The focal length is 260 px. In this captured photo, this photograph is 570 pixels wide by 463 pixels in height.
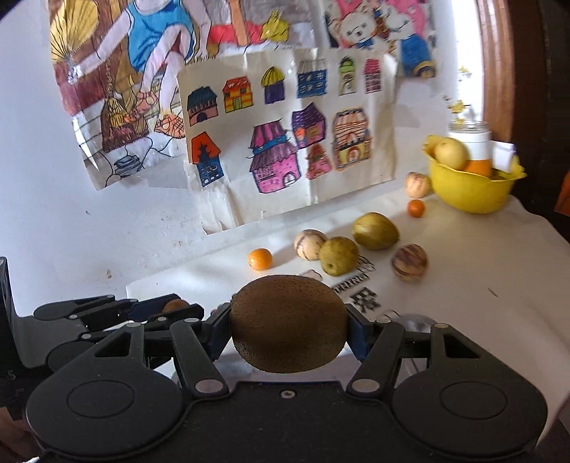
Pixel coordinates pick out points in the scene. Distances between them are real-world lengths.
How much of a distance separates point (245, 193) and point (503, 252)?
434 millimetres

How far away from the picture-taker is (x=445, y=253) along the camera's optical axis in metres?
0.358

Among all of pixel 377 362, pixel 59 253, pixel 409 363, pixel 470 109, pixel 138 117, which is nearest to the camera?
pixel 377 362

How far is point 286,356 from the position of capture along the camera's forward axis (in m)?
0.110

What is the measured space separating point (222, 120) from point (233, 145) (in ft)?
0.138

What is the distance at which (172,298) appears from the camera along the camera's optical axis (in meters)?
0.232

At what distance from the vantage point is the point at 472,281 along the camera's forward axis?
306 mm

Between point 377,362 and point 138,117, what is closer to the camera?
point 377,362

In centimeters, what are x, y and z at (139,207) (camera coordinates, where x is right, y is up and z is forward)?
(-22.8, 5.9, 36.5)

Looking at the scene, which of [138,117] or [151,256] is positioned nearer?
[138,117]

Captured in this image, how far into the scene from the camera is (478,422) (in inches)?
1.41

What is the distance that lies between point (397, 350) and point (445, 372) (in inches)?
0.72

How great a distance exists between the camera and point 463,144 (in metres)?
0.353

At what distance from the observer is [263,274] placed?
0.390 metres

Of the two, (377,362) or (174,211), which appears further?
(174,211)

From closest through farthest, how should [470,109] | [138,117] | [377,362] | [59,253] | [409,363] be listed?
1. [377,362]
2. [409,363]
3. [138,117]
4. [59,253]
5. [470,109]

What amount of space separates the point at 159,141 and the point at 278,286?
0.315 metres

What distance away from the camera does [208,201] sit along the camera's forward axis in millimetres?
395

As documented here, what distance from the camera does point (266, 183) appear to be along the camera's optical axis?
415 millimetres

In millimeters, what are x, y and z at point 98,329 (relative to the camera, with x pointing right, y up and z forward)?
(-159, -71, 175)

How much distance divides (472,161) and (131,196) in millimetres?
562

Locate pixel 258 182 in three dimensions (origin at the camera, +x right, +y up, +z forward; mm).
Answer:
(-45, 100, 409)

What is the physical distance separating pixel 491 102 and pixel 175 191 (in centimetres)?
63.4
